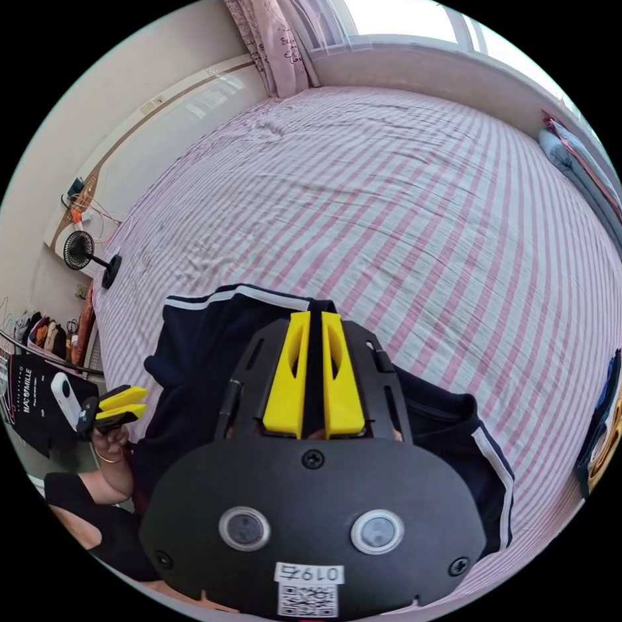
A string stretched from the spot at pixel (296, 305) to the spot at pixel (311, 246) would measure 5 in.
The depth of the spot at pixel (290, 197) is 16 in.
The spot at pixel (347, 282) and the spot at pixel (422, 249) sit about 5 in from each other.
The spot at pixel (347, 282) is at a depth of 11 in.
In the depth comparison of the spot at pixel (355, 274) and the spot at pixel (452, 367), the closer one is the spot at pixel (452, 367).
